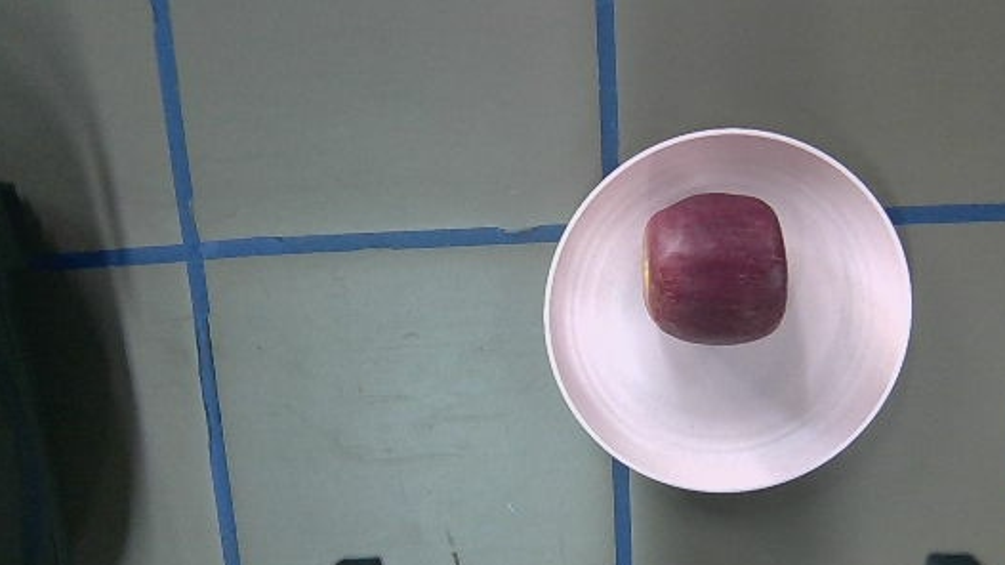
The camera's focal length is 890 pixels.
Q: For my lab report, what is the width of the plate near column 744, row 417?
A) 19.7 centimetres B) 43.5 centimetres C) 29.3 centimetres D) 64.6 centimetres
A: A
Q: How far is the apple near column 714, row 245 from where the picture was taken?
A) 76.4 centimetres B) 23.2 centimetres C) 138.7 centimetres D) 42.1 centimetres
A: D
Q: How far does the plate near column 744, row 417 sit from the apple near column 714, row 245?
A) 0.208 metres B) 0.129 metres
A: B
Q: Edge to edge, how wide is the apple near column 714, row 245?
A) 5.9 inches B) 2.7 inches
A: B
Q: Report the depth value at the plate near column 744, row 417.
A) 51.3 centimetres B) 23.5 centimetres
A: A
